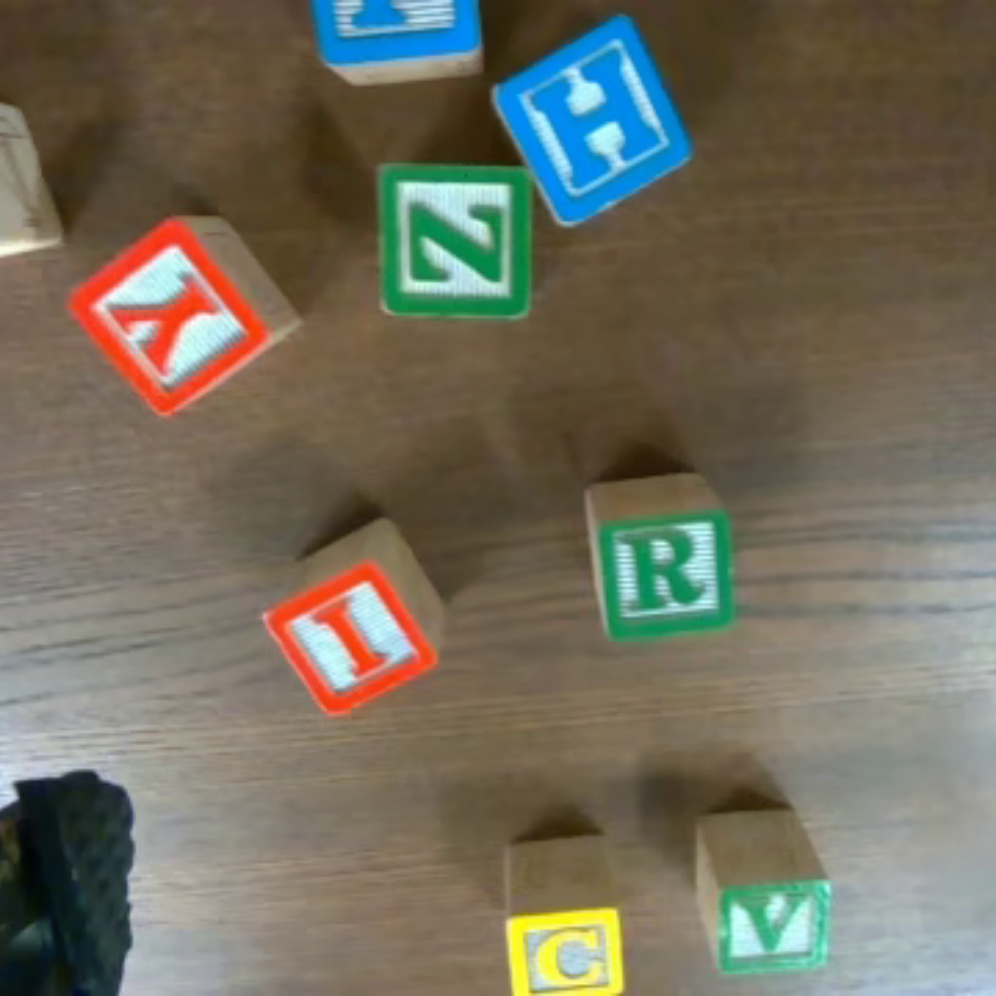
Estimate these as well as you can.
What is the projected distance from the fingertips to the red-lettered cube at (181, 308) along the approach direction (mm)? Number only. 110
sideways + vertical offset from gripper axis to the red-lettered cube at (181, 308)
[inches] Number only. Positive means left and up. (3.1, 1.1)
